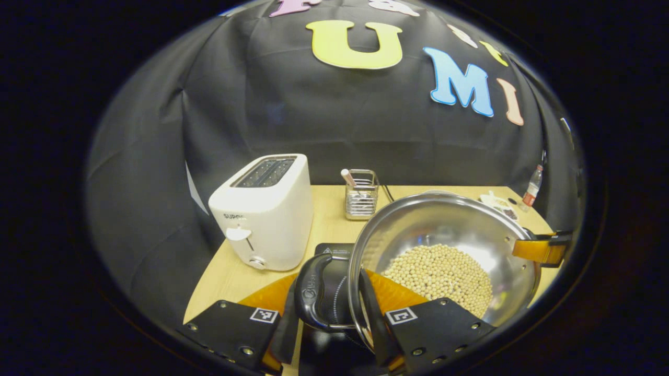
The depth of the spot at pixel 398,134 is 50.7 cm.
The estimated depth of the spot at pixel 344,220 from the camera is 42.6 cm.
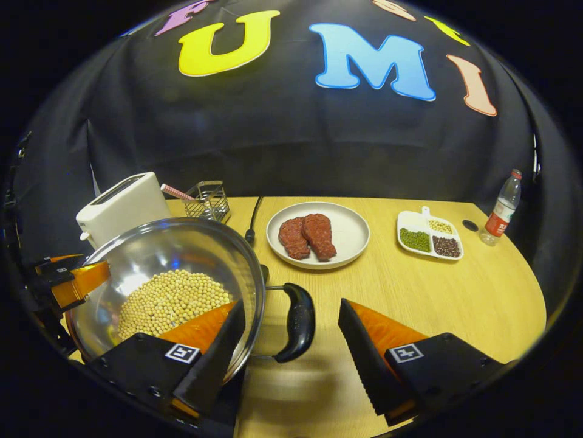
The depth of the spot at pixel 209,298 is 20.6 cm.
The estimated depth of the spot at pixel 164,239 from the camera is 25.5 cm.
